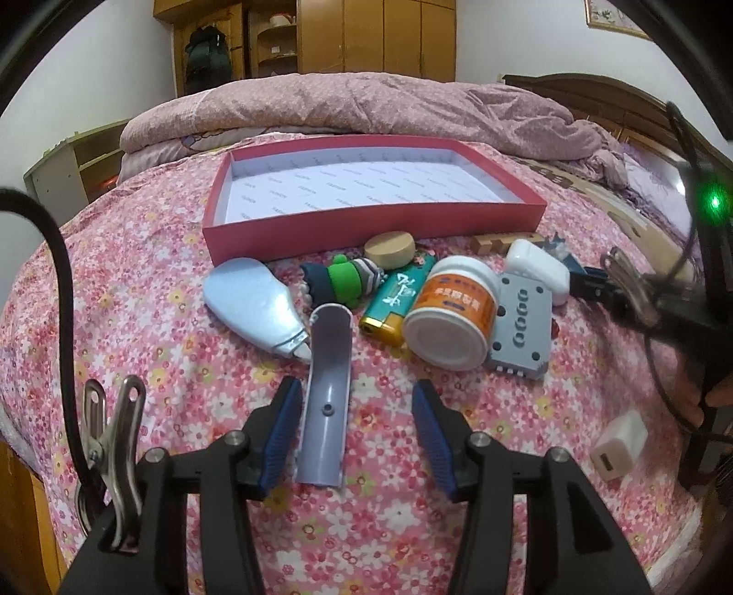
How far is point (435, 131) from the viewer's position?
597mm

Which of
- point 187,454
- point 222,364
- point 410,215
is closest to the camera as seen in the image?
point 187,454

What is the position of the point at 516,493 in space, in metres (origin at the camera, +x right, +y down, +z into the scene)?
(0.050, 0.055, 0.063)

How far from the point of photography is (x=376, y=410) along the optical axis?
0.384ft

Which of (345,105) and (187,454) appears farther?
(345,105)

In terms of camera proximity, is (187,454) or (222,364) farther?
(222,364)

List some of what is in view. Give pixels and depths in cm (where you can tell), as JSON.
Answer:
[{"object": "grey channel", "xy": [327, 389], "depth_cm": 11.7}, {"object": "thick black cable", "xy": [66, 294]}, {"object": "shiny metal spring clip", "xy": [114, 457]}, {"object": "red box", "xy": [366, 224], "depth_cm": 16.9}]

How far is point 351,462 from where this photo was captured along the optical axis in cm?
10.1

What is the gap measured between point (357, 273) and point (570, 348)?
143 mm

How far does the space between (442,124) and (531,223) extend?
0.570 metres

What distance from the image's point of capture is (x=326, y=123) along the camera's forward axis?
610mm

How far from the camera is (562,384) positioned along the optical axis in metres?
0.125

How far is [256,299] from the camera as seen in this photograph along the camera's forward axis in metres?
0.138

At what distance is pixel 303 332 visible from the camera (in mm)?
130

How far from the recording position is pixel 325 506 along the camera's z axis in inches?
3.50

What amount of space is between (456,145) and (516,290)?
255 mm

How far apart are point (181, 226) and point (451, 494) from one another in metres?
0.252

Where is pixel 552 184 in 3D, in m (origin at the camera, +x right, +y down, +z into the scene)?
(0.330, -0.216, 0.348)
